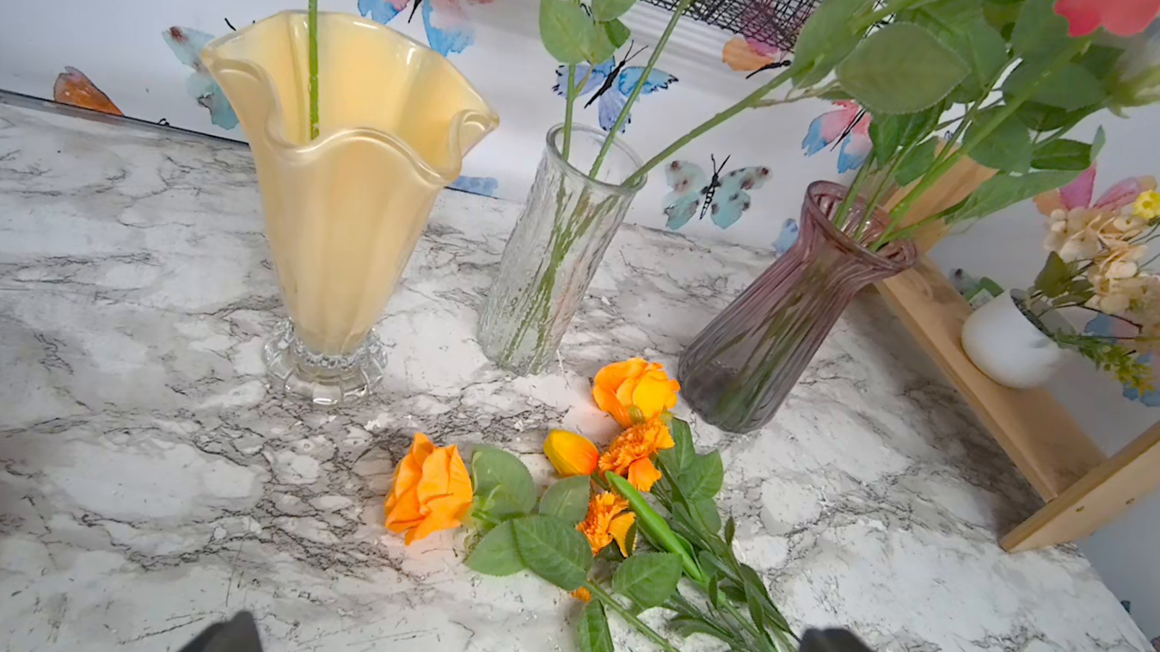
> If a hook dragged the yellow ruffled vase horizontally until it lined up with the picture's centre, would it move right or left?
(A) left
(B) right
B
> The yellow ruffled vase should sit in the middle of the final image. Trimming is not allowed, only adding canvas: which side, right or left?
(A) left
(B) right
A
